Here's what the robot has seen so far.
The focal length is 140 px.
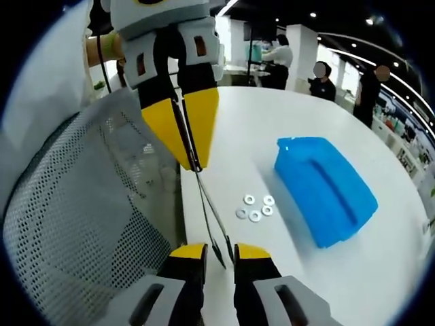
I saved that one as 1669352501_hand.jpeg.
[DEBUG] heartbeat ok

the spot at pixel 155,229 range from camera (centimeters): 17
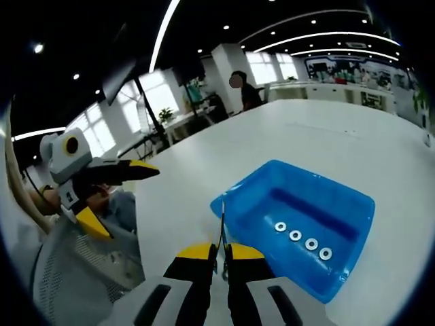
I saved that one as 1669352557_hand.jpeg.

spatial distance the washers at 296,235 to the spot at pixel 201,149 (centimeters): 44
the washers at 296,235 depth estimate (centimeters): 15
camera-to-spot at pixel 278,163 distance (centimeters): 20
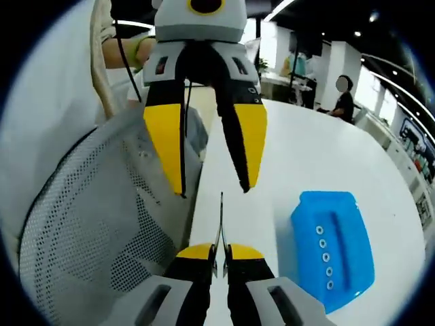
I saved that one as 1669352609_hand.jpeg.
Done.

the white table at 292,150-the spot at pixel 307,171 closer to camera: spot at pixel 307,171
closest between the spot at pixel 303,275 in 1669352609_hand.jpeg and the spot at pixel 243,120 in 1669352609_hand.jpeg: spot at pixel 243,120 in 1669352609_hand.jpeg
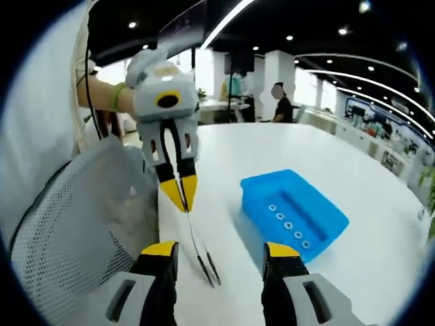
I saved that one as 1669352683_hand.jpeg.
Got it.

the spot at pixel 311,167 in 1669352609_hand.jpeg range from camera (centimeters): 29
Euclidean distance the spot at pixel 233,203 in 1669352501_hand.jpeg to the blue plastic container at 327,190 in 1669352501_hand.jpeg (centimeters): 17
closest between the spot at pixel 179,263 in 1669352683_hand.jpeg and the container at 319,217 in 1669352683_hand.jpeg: spot at pixel 179,263 in 1669352683_hand.jpeg
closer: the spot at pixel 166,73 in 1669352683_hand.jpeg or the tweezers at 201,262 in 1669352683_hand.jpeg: spot at pixel 166,73 in 1669352683_hand.jpeg
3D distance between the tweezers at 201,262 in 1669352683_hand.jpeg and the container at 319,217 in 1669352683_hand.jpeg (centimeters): 20
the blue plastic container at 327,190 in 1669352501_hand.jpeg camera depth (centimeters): 19
